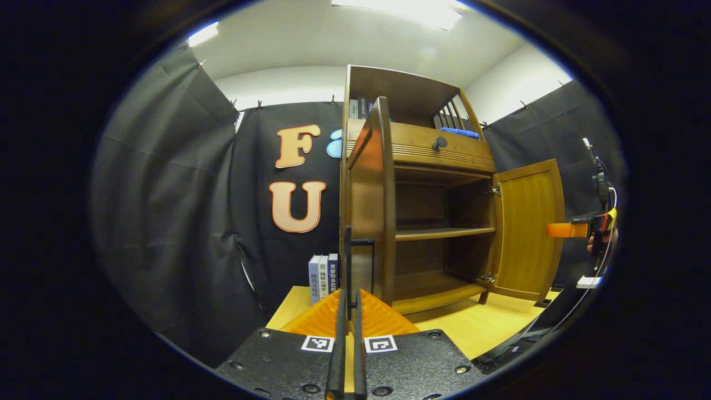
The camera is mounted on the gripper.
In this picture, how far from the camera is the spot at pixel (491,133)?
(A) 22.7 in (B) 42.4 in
B
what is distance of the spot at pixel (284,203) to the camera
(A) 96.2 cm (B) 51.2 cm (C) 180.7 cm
A
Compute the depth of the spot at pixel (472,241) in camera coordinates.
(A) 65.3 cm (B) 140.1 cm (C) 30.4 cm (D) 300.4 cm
A
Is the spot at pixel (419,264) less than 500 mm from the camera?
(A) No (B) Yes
A
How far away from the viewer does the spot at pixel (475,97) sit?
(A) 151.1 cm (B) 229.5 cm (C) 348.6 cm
A
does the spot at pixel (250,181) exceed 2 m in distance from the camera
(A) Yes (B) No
B
